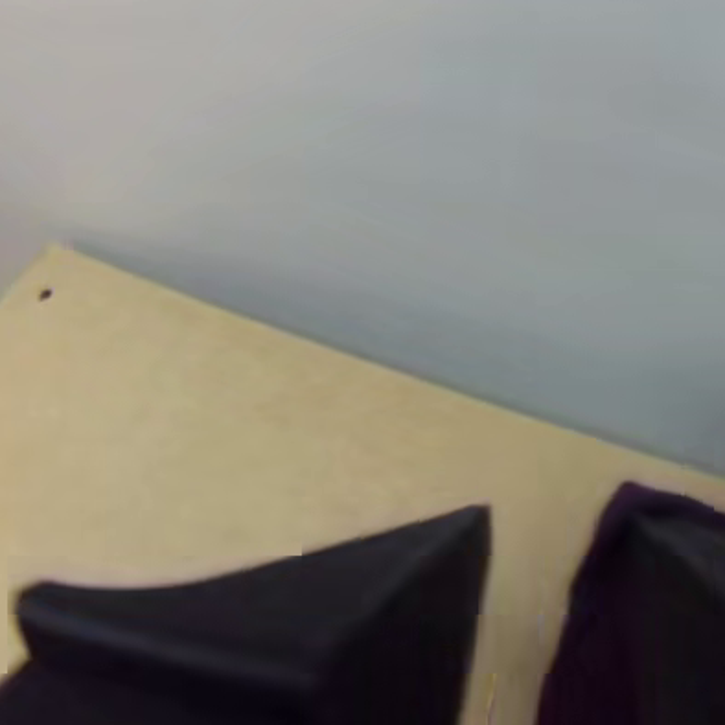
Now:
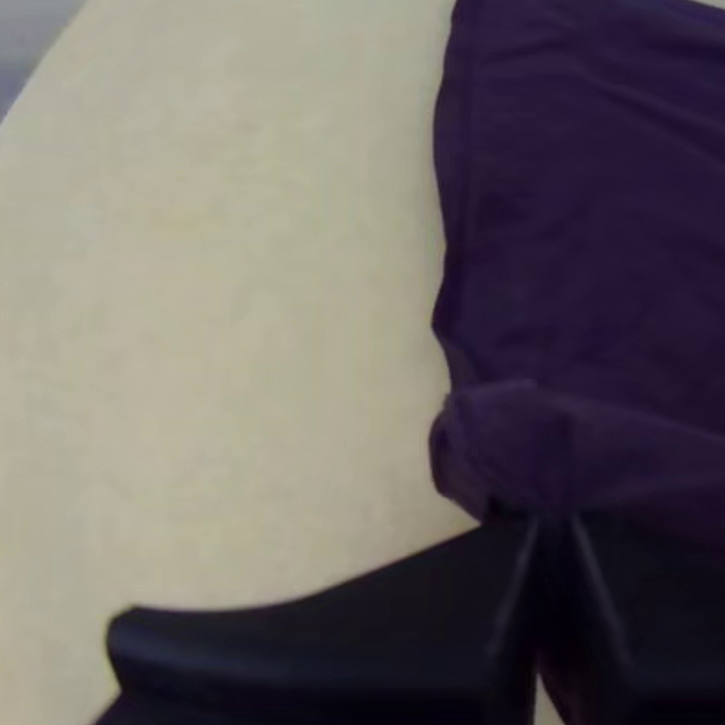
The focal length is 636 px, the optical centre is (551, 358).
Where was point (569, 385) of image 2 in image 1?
out of view
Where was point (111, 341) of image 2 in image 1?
out of view
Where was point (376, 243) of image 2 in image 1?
out of view
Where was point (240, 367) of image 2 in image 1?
out of view
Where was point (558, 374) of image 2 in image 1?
out of view
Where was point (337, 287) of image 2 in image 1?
out of view
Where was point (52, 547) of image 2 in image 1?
out of view
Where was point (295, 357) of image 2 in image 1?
out of view
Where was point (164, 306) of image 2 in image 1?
out of view
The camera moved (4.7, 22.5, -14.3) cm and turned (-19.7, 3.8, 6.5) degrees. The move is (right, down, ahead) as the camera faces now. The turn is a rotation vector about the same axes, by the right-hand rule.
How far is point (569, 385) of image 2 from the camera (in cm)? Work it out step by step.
Match in image 1: out of view, so can't triangulate
Depth ≈ 24.2 cm
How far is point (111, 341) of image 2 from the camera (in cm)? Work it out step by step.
Match in image 1: out of view, so can't triangulate
Depth ≈ 22.7 cm
